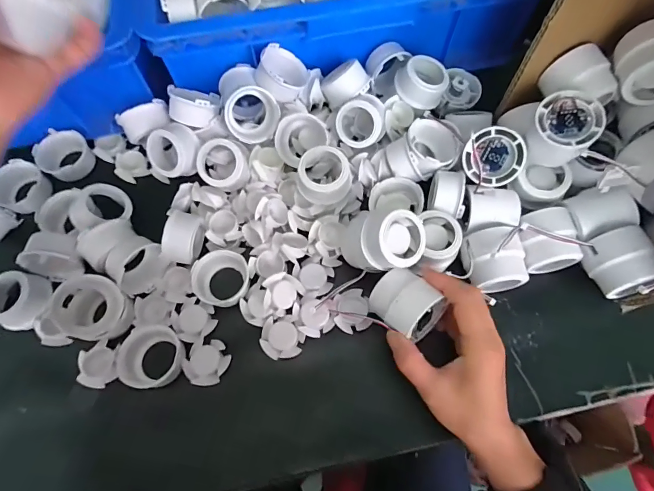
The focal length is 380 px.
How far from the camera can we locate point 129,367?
342 millimetres

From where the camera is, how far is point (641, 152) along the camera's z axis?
324 millimetres

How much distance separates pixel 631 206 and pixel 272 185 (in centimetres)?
33.5

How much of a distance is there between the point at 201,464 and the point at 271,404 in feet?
0.283

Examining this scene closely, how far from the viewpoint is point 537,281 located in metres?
0.368

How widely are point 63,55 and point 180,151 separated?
0.458 ft

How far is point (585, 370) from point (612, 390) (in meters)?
0.025

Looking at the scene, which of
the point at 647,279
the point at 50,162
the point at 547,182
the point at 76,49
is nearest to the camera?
the point at 76,49

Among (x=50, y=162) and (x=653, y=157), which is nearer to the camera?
(x=653, y=157)

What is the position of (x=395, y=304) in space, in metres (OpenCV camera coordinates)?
(0.057, 0.049, 0.313)

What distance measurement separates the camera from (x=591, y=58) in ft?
1.130

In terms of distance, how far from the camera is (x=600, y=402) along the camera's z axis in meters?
0.336

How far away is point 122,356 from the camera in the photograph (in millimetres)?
338

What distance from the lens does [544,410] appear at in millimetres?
336

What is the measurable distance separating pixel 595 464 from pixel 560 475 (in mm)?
806

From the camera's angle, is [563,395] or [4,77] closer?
[4,77]

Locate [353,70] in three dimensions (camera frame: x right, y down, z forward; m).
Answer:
(0.028, -0.183, 0.396)

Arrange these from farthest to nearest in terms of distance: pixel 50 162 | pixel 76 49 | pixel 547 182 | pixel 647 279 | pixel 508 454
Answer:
pixel 50 162, pixel 547 182, pixel 647 279, pixel 508 454, pixel 76 49

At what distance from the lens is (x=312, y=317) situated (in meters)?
0.358

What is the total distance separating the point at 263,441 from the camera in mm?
402

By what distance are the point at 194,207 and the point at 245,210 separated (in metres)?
0.060

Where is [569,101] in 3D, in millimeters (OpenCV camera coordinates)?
(211, -125, 330)
